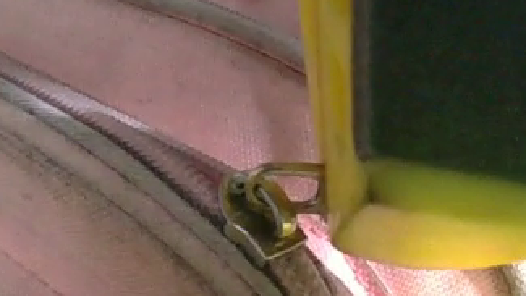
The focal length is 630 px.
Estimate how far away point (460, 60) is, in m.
0.041
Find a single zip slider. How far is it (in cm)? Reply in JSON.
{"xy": [263, 209], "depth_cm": 8.1}
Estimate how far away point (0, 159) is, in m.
0.105
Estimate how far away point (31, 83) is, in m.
0.109
